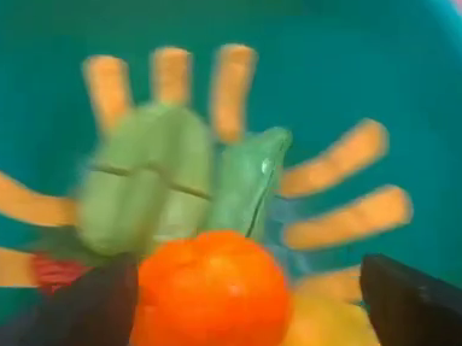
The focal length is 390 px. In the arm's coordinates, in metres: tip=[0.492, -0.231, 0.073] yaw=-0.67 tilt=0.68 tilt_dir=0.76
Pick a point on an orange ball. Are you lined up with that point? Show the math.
Orange ball: pixel (215, 299)
Where the gripper would land if it went straight down: (241, 278)
Offset right in the picture ≈ -0.007 m
Offset up in the picture ≈ -0.006 m
Picture right, in the arm's axes = (cos(yaw), sin(yaw)) = (cos(-0.67), sin(-0.67)) = (0.784, -0.621)
Picture up, in the arm's axes = (-sin(yaw), cos(yaw)) = (0.621, 0.784)
Move = offset right × picture right + offset up × picture up = -0.007 × (0.784, -0.621) + (-0.006) × (0.621, 0.784) = (-0.009, 0.000) m
Goal = tip + move = (0.492, -0.231) + (-0.009, 0.000) = (0.483, -0.231) m
Distance to move = √((-0.009)² + 0.000²) = 0.009 m
Lined up (within 0.02 m)? 0.009 < 0.02, so yes
